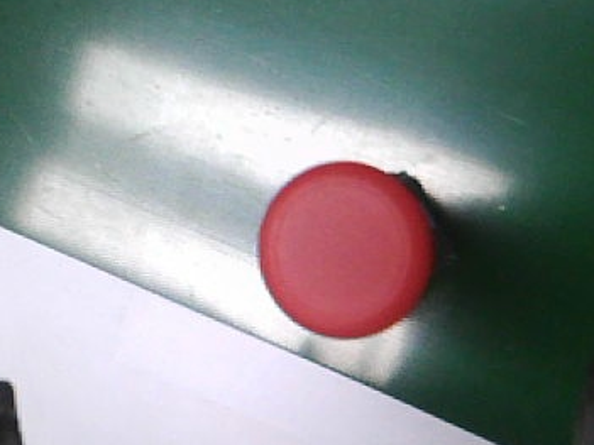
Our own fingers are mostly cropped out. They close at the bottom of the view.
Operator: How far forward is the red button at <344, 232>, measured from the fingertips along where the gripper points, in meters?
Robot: approx. 0.045 meters
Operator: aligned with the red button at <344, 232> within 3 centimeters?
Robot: yes
